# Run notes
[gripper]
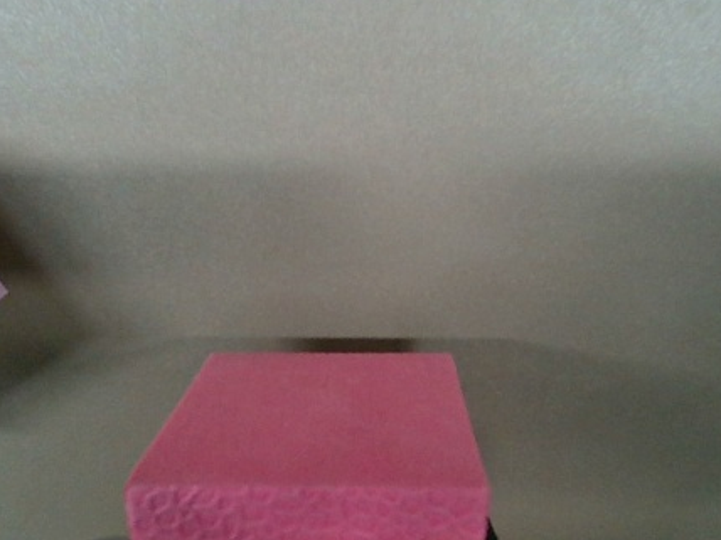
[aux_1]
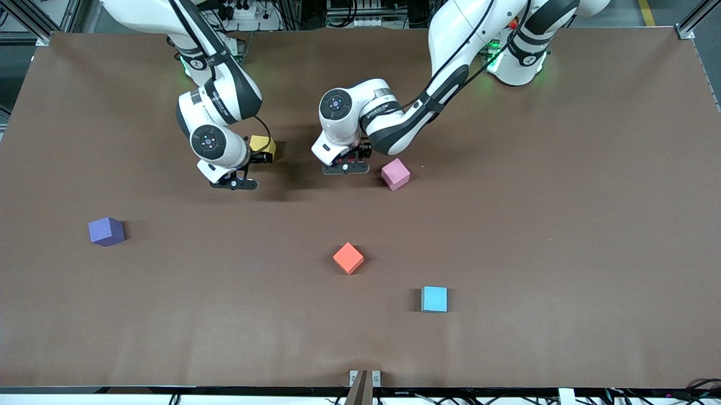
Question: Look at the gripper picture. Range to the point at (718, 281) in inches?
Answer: 6.9

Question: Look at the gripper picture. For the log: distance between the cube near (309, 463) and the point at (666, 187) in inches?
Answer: 4.6

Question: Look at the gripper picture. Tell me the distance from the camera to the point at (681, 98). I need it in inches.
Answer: 6.4

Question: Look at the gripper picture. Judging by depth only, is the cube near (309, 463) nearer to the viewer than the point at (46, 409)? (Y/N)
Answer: Y

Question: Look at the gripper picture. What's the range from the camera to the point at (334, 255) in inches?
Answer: 7.0

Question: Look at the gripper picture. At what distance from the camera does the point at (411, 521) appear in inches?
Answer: 4.2

